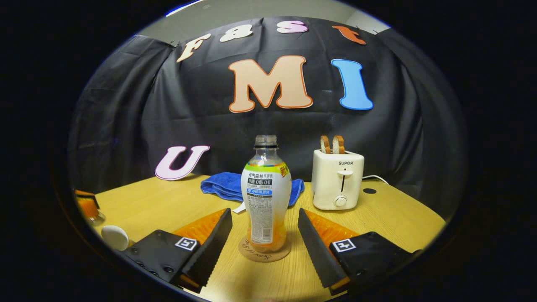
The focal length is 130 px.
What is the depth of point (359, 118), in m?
0.456
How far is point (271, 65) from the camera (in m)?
0.508
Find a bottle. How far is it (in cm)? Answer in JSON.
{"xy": [265, 177], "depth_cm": 13.7}
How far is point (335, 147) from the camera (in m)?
0.394
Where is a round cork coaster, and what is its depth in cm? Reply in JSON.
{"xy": [248, 252], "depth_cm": 17.6}
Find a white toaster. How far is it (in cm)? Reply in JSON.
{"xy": [338, 168], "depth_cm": 28.3}
